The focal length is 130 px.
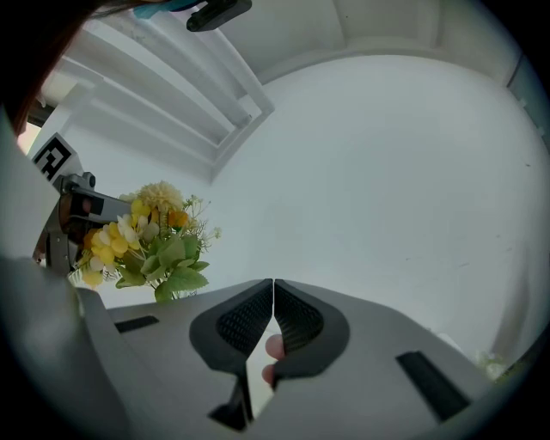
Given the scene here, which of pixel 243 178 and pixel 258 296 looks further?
pixel 243 178

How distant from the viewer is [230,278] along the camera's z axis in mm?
627

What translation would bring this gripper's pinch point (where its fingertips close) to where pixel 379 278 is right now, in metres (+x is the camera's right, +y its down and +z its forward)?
(0.356, 0.154, 0.240)

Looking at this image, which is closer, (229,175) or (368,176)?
(368,176)

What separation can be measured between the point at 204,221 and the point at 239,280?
0.455 m

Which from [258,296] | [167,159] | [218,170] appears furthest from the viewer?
[218,170]

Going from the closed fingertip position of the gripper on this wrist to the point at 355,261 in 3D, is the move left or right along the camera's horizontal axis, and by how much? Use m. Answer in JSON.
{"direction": "right", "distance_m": 0.281}

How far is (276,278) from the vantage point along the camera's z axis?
518 millimetres

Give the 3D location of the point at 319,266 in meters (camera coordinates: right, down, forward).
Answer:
(0.160, 0.182, 0.451)

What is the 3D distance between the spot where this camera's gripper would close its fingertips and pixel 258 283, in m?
0.014

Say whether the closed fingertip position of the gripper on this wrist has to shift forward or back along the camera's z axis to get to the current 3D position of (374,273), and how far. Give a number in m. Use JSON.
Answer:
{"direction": "forward", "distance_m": 0.253}

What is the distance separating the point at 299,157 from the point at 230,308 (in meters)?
0.625

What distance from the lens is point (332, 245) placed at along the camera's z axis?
0.445m

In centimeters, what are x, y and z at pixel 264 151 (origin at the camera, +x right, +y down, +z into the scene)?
(-6.6, -37.0, 68.4)

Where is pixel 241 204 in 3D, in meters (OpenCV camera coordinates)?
(-0.187, -0.068, 0.684)

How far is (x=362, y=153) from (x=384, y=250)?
1.256 ft

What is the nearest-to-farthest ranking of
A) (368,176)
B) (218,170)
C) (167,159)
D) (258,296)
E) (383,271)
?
(258,296)
(383,271)
(368,176)
(167,159)
(218,170)

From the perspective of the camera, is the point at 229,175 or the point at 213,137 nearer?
the point at 229,175

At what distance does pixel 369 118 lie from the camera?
0.438 meters

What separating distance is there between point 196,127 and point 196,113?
0.107m

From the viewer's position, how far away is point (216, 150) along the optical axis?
927mm

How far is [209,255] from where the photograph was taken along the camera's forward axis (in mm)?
733

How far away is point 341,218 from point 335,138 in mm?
366

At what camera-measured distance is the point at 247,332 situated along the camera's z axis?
65 mm

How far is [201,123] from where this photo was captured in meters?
0.768

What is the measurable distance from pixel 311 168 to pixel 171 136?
88.6cm

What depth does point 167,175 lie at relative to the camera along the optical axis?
60.4 centimetres
